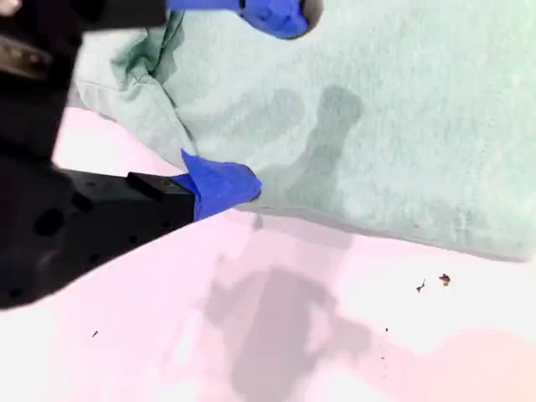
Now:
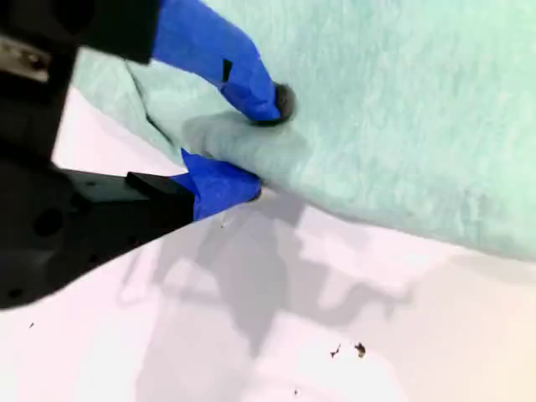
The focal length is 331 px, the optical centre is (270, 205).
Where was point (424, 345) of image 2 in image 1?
[493, 267]
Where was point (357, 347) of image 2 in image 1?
[441, 277]
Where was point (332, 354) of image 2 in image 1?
[418, 289]
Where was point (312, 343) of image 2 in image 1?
[400, 287]
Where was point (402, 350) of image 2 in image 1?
[476, 275]
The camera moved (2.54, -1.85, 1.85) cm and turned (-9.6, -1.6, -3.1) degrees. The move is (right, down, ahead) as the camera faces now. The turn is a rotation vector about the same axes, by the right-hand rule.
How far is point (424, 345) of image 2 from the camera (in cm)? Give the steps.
In image 1: (493, 267)
Lens distortion: small
With the camera's turn undone = (493, 267) rotated by (9.6, 1.6, 3.1) degrees = (500, 224)
Disparity in y = 224 − 345 = -121 px
Pixels from centre = 224 − 205 = 19 px
Depth = (focal length × move down − pixels from centre × move ahead) ÷ disparity = (331 × (-1.85) − 19 × 1.85) ÷ (-121) = (-612.35 − 35.15) ÷ (-121) = -647.5 ÷ (-121) = 5.4 cm
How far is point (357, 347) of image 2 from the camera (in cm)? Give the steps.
In image 1: (441, 277)
Lens distortion: small
With the camera's turn undone = (441, 277) rotated by (9.6, 1.6, 3.1) degrees = (446, 230)
Disparity in y = 230 − 347 = -117 px
Pixels from centre = 230 − 205 = 25 px
Depth = (focal length × move down − pixels from centre × move ahead) ÷ disparity = (331 × (-1.85) − 25 × 1.85) ÷ (-117) = (-612.35 − 46.25) ÷ (-117) = -658.6 ÷ (-117) = 5.6 cm
